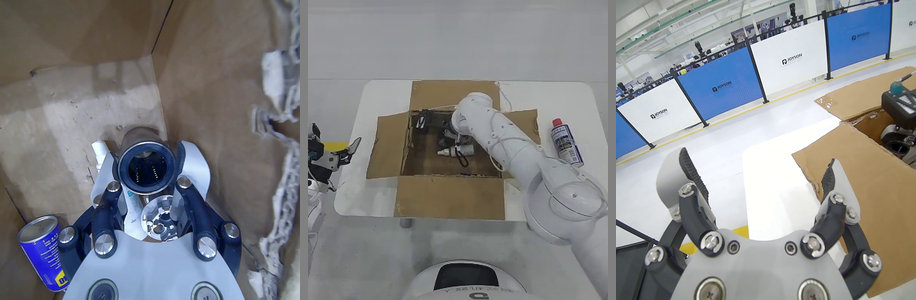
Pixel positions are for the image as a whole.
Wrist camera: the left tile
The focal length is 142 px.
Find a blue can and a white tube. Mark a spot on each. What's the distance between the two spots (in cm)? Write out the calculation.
Blue can: at (44, 250), depth ≈ 15.8 cm
White tube: at (100, 150), depth ≈ 16.5 cm
Offset across the image ≈ 13.2 cm
Depth offset = 16.5 - 15.8 = 0.7 cm
Distance = √(offset across the image² + depth offset²) = √(13.2² + 0.7²) = 13.2 cm
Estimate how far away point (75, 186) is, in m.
0.186
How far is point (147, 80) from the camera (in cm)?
16.8
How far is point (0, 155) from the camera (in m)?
0.160
